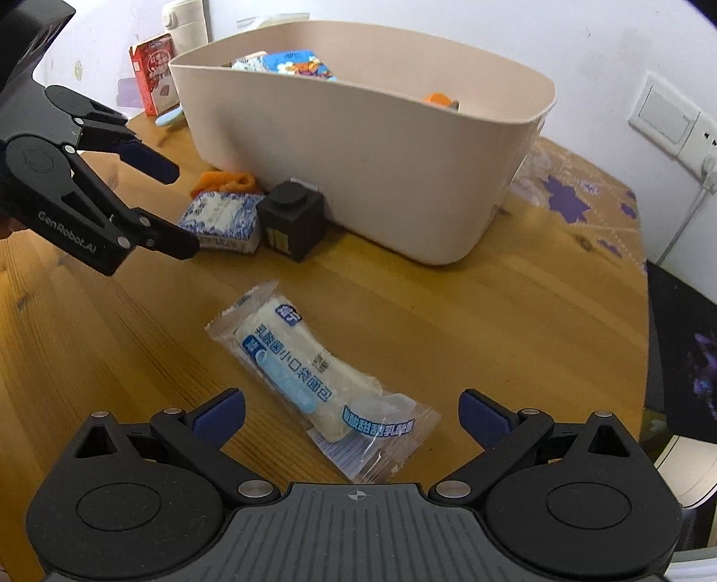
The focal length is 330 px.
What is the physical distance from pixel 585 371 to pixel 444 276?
0.399 feet

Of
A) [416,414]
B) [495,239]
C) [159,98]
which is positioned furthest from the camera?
[159,98]

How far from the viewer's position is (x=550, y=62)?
27.7 cm

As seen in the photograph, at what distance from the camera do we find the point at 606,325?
0.681ft

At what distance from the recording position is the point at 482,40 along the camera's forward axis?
0.304m

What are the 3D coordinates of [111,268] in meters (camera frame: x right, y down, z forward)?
(-0.112, -0.019, 0.120)

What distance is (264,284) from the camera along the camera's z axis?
201 mm

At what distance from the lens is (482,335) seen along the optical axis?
20.1cm

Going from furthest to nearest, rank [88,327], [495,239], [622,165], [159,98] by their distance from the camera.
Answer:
[159,98], [622,165], [495,239], [88,327]

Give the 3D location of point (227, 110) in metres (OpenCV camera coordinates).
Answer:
(-0.091, -0.139, 0.187)

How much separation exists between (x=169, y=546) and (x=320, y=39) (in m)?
0.426

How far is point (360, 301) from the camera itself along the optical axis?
0.209 meters

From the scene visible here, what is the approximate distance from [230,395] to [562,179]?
38.4 centimetres

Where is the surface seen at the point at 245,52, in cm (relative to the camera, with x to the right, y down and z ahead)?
(-11.6, -26.5, 25.0)

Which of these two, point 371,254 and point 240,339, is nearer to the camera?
point 240,339

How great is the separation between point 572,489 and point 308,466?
0.442 feet

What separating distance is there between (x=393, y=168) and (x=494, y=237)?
0.408ft

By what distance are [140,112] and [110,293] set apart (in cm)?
39.1

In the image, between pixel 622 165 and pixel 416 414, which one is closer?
pixel 416 414

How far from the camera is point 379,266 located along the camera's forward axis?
0.734ft

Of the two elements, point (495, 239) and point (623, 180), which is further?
point (623, 180)

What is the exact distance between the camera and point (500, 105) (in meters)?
0.245

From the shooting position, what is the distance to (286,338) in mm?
173
